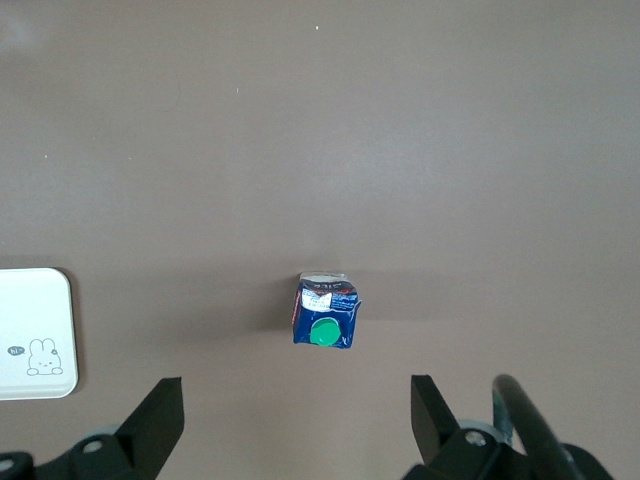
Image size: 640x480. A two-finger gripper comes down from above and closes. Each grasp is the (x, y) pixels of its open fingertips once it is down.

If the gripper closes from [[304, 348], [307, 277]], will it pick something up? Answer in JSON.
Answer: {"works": true}

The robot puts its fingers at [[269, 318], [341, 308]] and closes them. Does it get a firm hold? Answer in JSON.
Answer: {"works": false, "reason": "finger_hits_object"}

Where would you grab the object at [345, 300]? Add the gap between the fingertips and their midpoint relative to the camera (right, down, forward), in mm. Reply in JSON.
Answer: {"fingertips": [[290, 310], [363, 319]], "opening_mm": 87, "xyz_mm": [6, 88, 461]}

